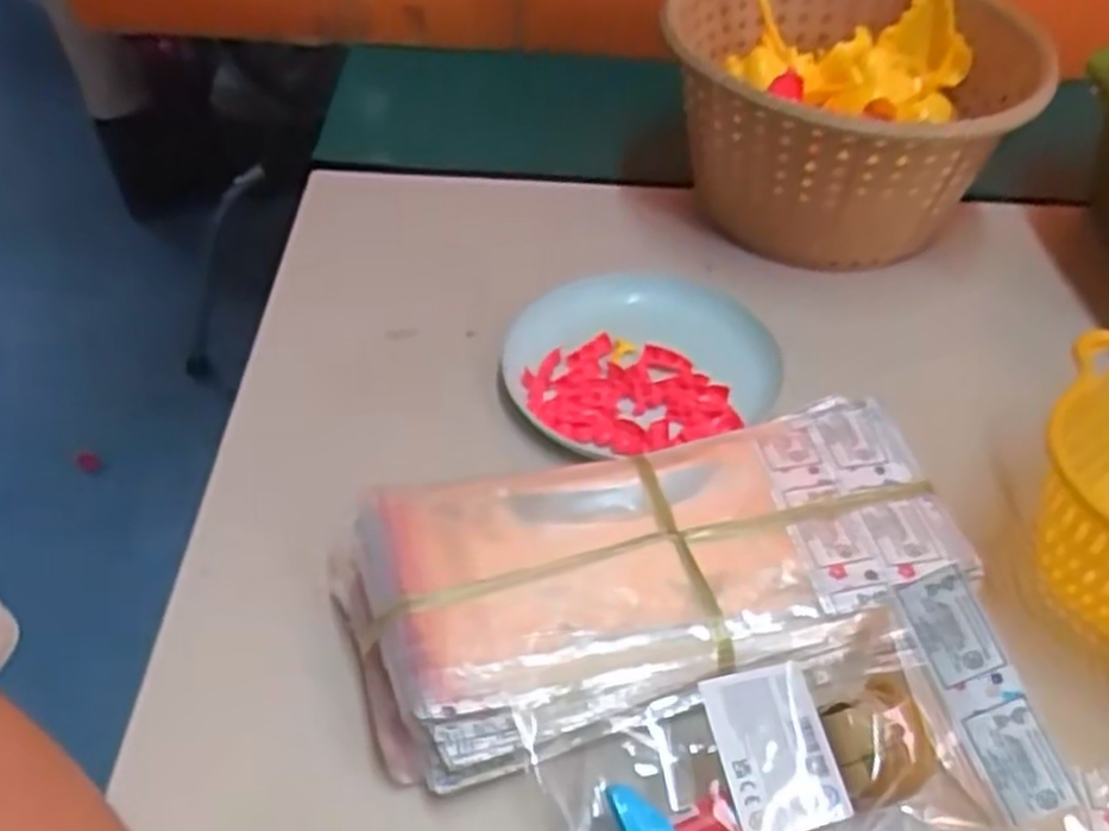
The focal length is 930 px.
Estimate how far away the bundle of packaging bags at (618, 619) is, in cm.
41.2
